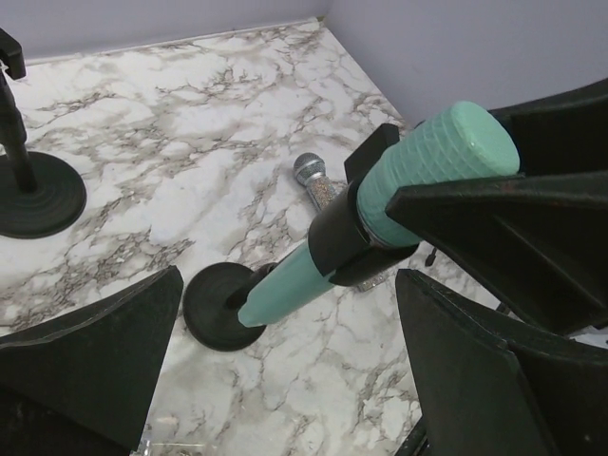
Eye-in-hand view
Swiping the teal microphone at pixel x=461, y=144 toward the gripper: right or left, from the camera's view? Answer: Left.
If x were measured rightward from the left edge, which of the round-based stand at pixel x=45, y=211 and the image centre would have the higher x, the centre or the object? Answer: The centre.
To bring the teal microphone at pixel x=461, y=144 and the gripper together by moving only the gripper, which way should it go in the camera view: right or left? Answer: Right.
